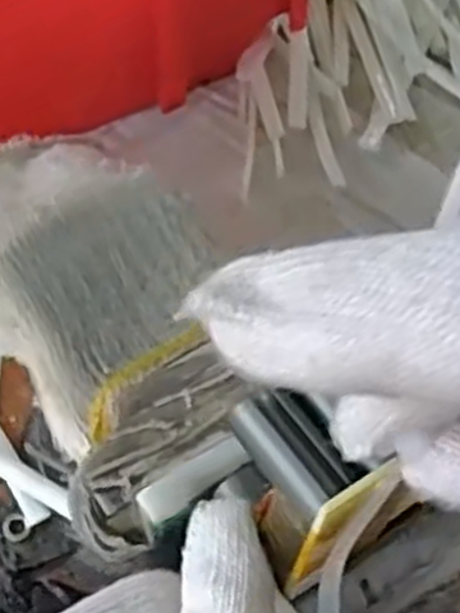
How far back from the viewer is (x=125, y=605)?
234 millimetres

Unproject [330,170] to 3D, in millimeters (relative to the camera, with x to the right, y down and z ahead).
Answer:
(48, -65, 472)

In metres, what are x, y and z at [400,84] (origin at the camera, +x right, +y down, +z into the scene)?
(0.086, -0.112, 0.503)

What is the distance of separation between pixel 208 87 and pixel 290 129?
0.178 ft

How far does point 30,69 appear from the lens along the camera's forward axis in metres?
0.418

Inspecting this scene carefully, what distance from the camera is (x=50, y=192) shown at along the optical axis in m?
0.329

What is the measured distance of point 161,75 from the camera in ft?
1.521

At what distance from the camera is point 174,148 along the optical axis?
48.3 centimetres

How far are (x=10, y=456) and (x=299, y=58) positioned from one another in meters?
0.255

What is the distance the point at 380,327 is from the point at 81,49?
1.062 feet

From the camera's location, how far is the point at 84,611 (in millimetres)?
232

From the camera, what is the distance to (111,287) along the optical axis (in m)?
0.303

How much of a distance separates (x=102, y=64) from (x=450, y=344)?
33.9 centimetres

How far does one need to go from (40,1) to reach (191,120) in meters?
0.115

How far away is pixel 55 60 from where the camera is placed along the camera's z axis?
42.3 cm

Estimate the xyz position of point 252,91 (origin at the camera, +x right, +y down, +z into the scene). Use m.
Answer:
(0.011, -0.108, 0.492)

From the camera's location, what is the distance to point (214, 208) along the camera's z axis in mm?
462

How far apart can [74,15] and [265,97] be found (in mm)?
114
